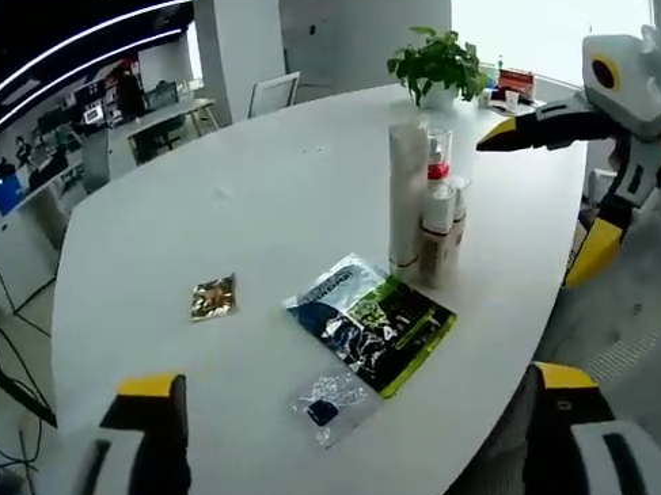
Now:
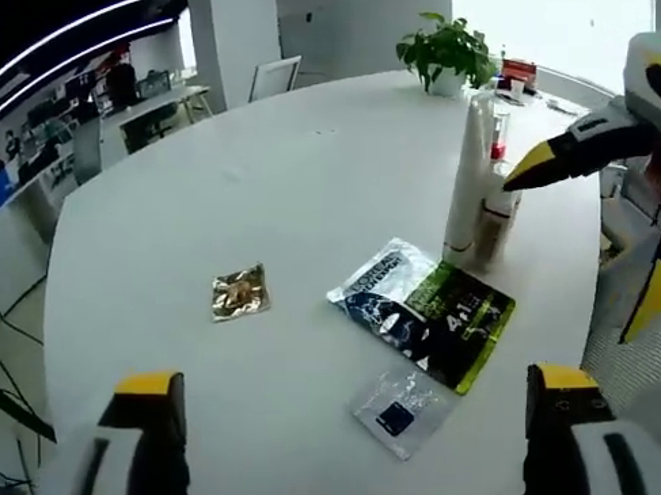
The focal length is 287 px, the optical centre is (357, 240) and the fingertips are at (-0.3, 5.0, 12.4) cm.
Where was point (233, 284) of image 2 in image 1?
[210, 290]
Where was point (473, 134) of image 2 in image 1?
[404, 158]
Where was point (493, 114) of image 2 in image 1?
[428, 136]
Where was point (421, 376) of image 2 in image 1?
[353, 378]
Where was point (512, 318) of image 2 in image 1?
[451, 330]
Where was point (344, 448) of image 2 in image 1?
[278, 432]
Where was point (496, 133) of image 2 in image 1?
[435, 154]
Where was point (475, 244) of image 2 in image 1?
[418, 261]
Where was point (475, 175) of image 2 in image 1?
[406, 198]
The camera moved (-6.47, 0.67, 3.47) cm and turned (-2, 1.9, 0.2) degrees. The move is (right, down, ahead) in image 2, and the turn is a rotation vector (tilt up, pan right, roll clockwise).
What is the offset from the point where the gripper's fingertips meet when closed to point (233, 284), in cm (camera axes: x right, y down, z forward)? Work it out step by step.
In image 1: (210, 290)
Lens distortion: too large to triangulate
Depth by eye ≈ 29.6 cm
Right of the camera ≈ -13.8 cm
Down from the camera ≈ 4.9 cm
Offset = (right, down, depth) - fingertips = (-13.8, 4.9, 29.6) - (-0.3, 5.0, 12.4) = (-13.5, -0.1, 17.2) cm
Would the fingertips close on that exact spot? no
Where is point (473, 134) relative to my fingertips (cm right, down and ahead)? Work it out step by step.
In image 1: (404, 158)
Lens distortion: too large to triangulate
Depth by eye ≈ 19.8 cm
Right of the camera ≈ 9.0 cm
Down from the camera ≈ -8.2 cm
Offset = (right, down, depth) - fingertips = (9.0, -8.2, 19.8) - (-0.3, 5.0, 12.4) = (9.3, -13.2, 7.4) cm
Would the fingertips close on that exact spot? no
